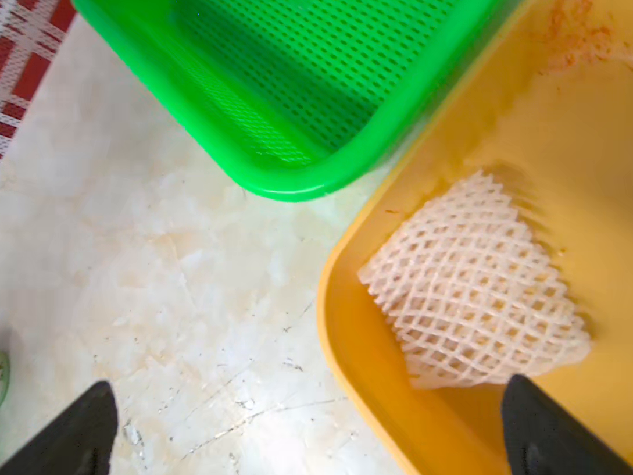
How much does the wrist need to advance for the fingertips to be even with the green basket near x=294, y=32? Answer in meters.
approx. 0.304m
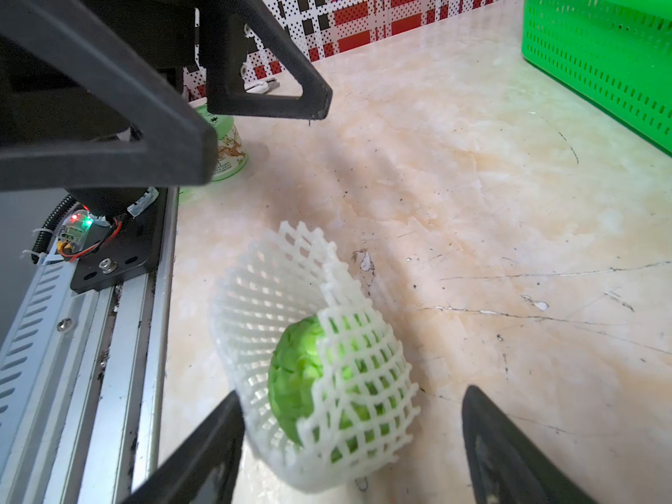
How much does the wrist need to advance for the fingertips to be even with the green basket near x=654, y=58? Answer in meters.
approx. 0.197m
